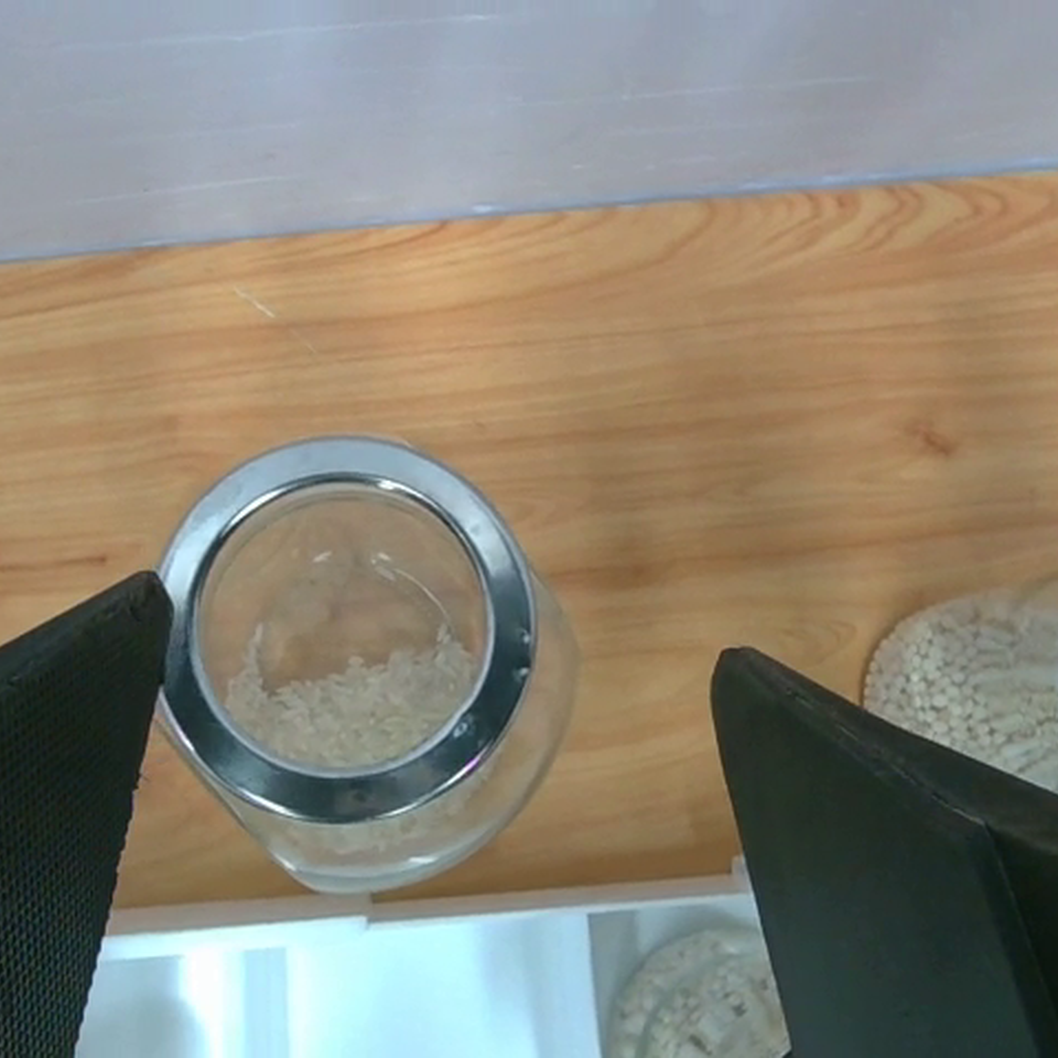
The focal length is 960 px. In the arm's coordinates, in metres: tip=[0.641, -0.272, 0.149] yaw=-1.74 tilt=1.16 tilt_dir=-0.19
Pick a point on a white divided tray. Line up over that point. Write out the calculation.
White divided tray: at (318, 975)
Going straight down, the gripper lands at: (413, 726)
Offset right in the image ≈ -0.022 m
Offset up in the image ≈ -0.065 m
Image right, in the arm's axes = (cos(yaw), sin(yaw)) = (cos(-1.74), sin(-1.74)) = (-0.168, -0.986)
Image up, in the arm's axes = (-sin(yaw), cos(yaw)) = (0.986, -0.168)
Move = offset right · image right + offset up · image up = -0.022 · (-0.168, -0.986) + (-0.065) · (0.986, -0.168) = (-0.060, 0.033) m
New position = tip + move = (0.641, -0.272) + (-0.060, 0.033) = (0.581, -0.239) m
Length of the move = √((-0.060)² + 0.033²) = 0.068 m
Lined up before the move (within 0.02 m)? 0.068 ≥ 0.02, so no
